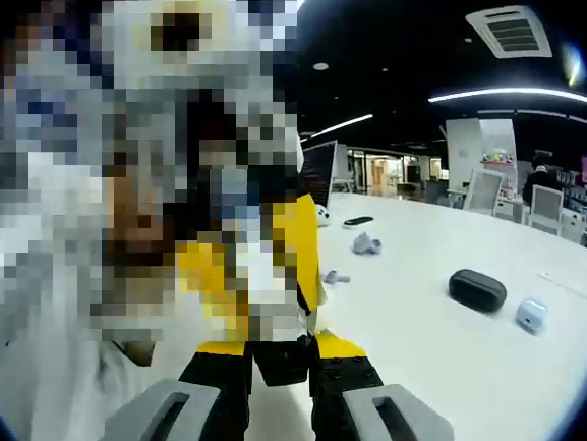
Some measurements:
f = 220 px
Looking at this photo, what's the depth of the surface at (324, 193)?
about 27.4 inches
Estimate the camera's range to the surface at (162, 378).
about 4.7 inches
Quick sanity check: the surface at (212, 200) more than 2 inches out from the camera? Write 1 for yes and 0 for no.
1
